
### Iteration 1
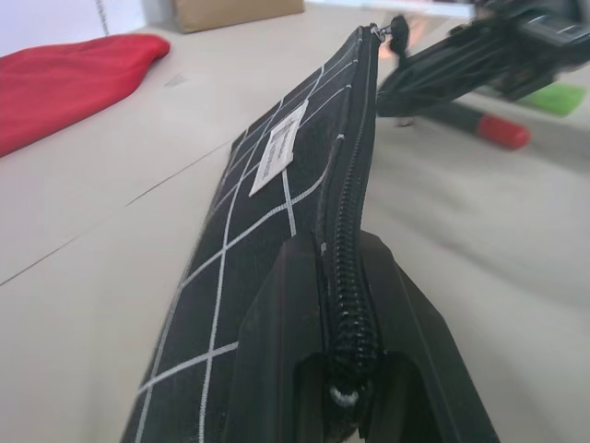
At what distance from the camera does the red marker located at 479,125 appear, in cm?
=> About 26.9 centimeters

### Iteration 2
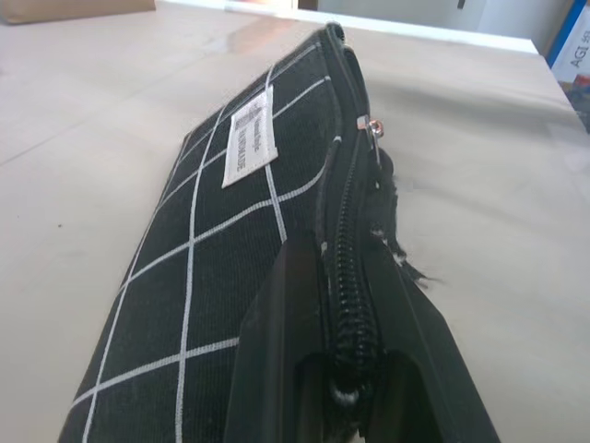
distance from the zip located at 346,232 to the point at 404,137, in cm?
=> About 23.3 centimeters
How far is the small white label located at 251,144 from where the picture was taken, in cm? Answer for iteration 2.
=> About 16.0 centimeters
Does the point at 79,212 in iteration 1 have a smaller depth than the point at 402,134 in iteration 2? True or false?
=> True

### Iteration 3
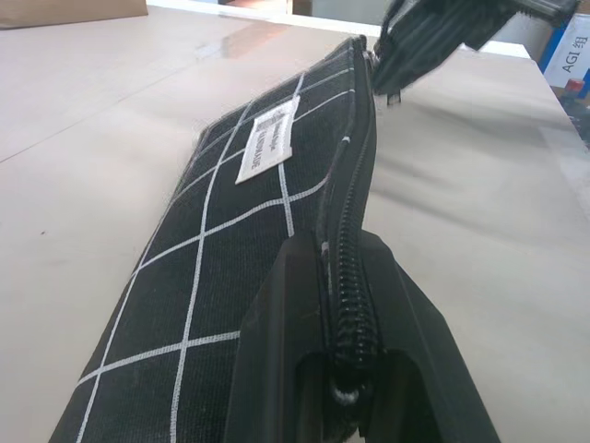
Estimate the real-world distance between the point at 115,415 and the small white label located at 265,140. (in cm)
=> About 11.6 centimeters
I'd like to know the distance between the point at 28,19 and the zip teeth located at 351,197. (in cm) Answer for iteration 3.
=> About 64.2 centimeters
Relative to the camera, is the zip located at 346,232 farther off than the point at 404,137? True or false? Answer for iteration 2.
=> False
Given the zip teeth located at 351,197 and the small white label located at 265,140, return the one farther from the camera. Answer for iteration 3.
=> The small white label
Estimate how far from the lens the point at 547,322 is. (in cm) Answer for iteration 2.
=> About 15.8 centimeters
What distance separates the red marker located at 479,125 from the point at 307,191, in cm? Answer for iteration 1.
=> About 21.4 centimeters
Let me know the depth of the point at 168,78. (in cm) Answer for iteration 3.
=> About 38.7 centimeters
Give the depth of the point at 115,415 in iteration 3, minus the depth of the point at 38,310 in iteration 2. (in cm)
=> -5.6 centimeters
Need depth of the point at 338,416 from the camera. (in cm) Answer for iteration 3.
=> About 6.1 centimeters
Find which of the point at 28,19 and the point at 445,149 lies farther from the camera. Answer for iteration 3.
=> The point at 28,19
